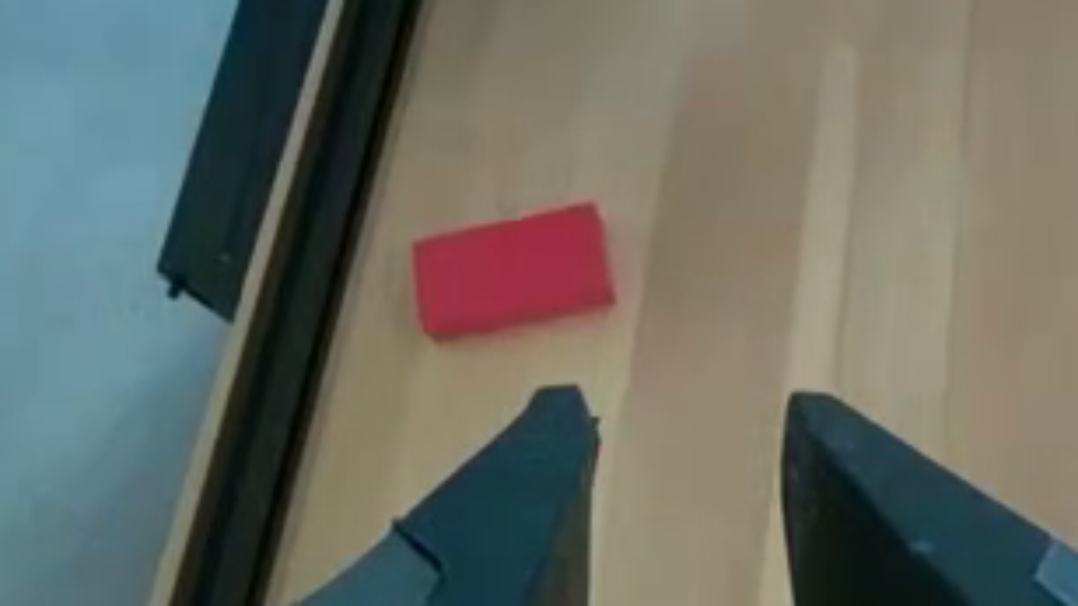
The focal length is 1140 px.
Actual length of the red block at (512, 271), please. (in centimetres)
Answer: 6.0 centimeters
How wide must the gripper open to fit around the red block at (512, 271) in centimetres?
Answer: 3.3 centimeters
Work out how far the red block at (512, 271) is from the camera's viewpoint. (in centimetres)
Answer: 35.7 centimeters
